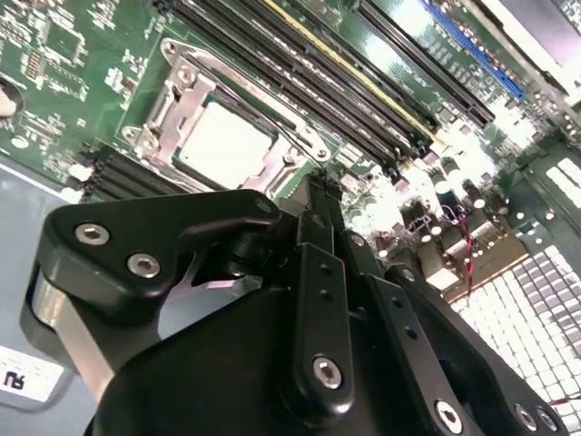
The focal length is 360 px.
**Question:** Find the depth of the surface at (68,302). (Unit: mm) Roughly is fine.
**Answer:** about 69 millimeters

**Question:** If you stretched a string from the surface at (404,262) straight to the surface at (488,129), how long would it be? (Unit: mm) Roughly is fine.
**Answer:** about 96 millimeters

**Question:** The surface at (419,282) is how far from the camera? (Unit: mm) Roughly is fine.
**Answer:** about 118 millimeters

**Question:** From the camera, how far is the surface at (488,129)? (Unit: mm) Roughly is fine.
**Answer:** about 189 millimeters

